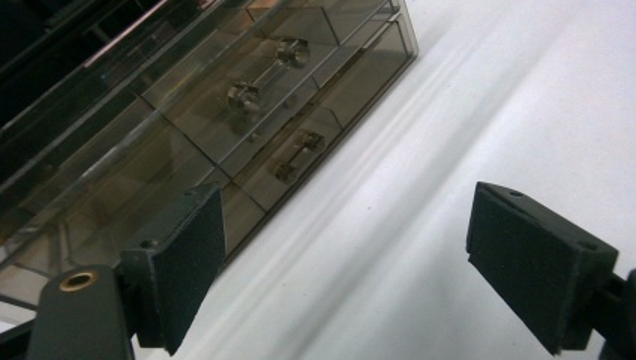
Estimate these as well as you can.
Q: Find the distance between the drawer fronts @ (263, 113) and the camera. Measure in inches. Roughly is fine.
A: 7 inches
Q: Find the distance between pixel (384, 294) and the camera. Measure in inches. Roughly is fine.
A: 6 inches
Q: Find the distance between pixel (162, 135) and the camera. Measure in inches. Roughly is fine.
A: 6 inches
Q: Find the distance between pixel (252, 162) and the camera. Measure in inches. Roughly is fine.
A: 7 inches
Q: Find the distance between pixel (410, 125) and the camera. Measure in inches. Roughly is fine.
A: 8 inches
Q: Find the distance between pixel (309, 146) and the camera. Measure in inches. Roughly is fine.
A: 8 inches
